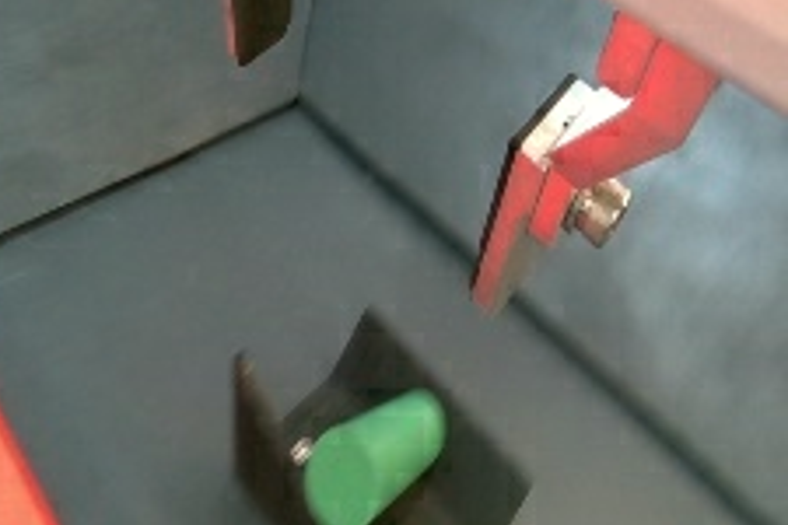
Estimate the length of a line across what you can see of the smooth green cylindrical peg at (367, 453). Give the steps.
Physical size ≈ 3.9 cm
Endpoints: (340, 424), (402, 491)
Apparent size = √((402 − 340)² + (491 − 424)²) = 91 px
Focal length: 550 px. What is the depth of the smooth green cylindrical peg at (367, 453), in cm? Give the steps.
Distance from the camera = focal length × physical size / apparent size = 550 × 3.9 / 91 = 23.6 cm
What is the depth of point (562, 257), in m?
0.397
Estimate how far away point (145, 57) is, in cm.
43.9
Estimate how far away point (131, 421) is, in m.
0.315
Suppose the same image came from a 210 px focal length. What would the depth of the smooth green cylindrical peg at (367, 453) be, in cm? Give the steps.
Distance from the camera = focal length × physical size / apparent size = 210 × 3.9 / 91 = 9.0 cm
